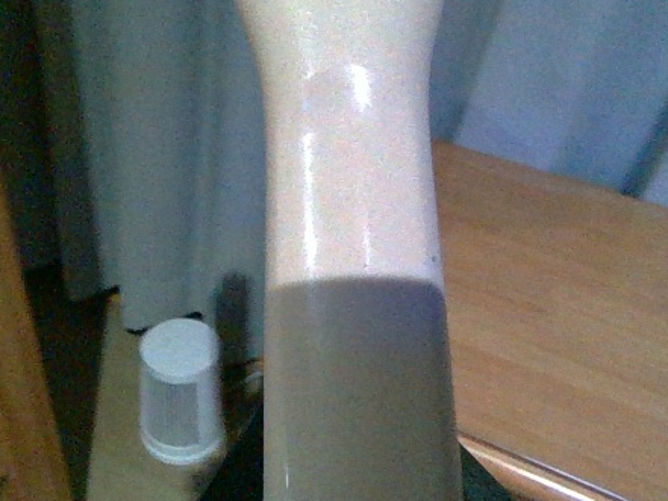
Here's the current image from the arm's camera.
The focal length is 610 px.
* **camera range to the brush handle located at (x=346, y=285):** 7cm
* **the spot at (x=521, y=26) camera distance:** 64cm
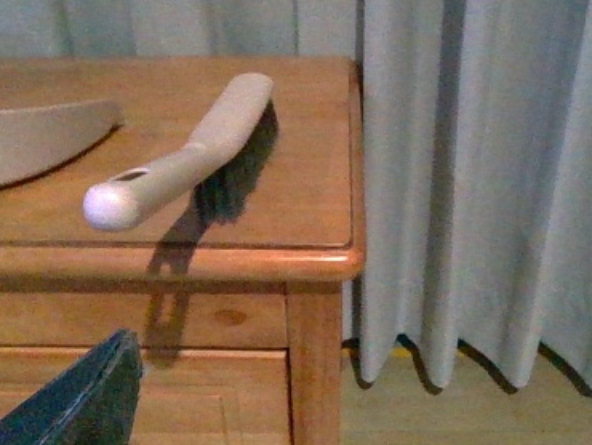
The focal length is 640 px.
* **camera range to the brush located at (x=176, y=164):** 37cm
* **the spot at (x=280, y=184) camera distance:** 48cm
